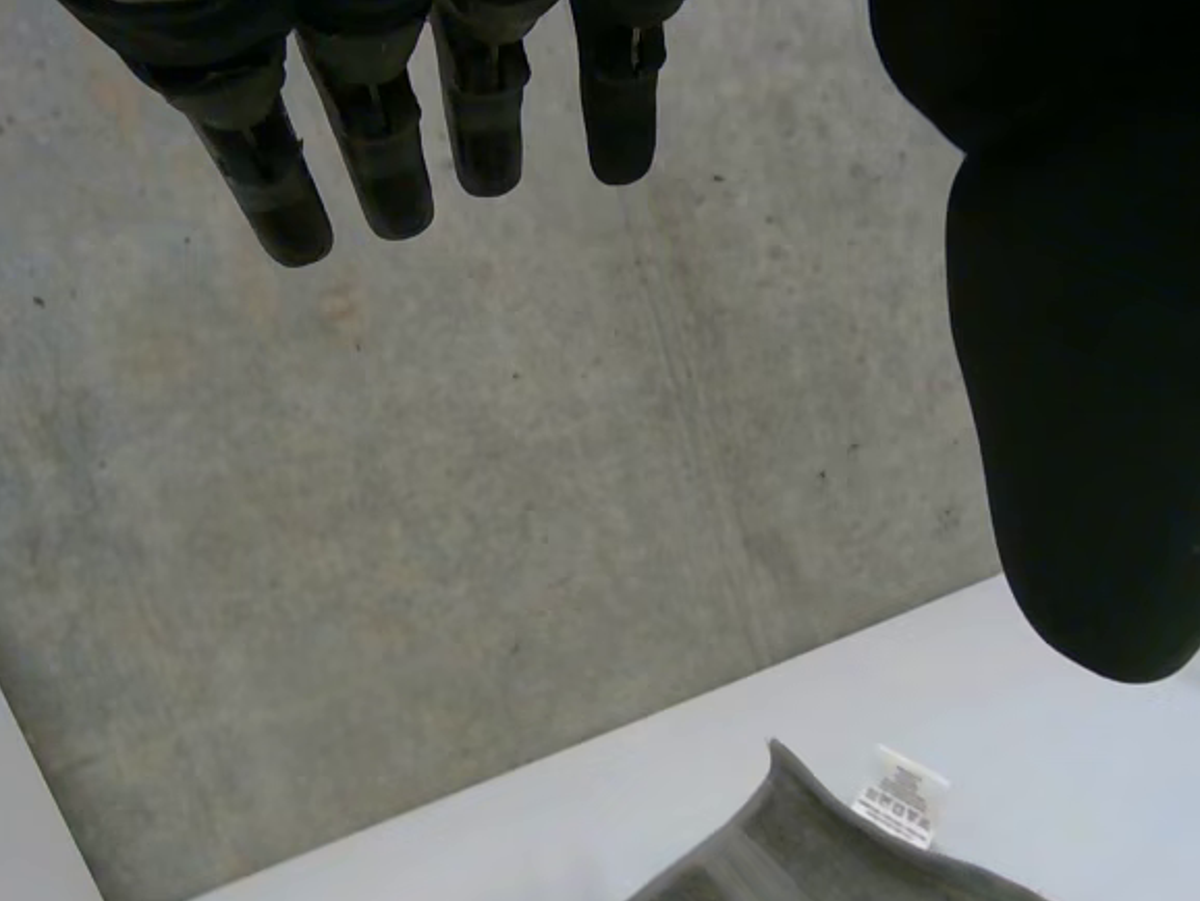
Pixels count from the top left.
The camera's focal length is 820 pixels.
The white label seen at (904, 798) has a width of 4.8 cm.
